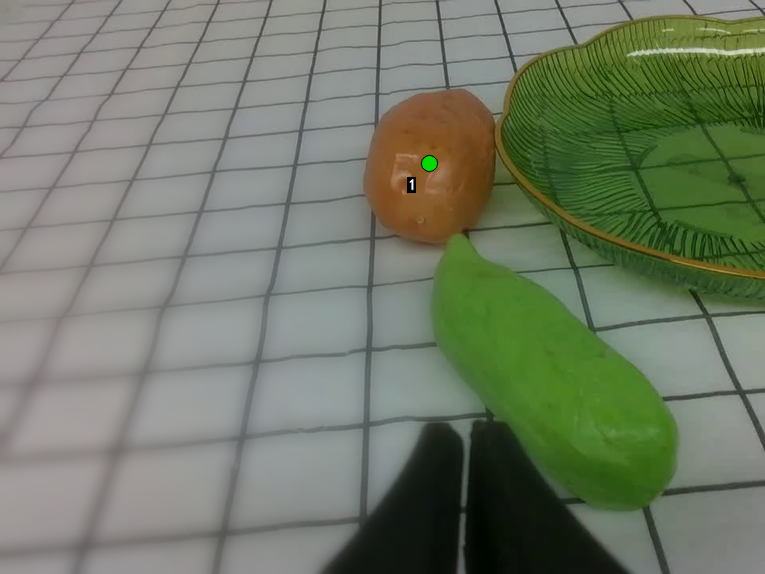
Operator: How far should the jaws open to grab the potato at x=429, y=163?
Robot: about 6.1 cm
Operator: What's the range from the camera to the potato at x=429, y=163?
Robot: about 32.2 cm
